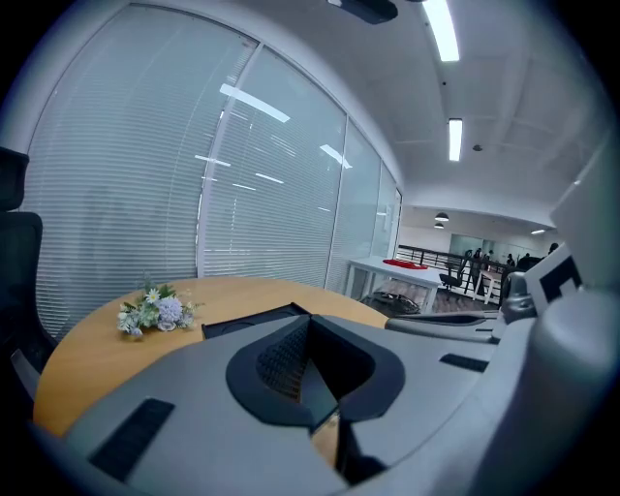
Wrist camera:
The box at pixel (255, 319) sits 30cm from the camera.
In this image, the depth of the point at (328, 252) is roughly 141cm.
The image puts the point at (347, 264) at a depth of 173cm.
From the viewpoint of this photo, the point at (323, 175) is 117cm away.
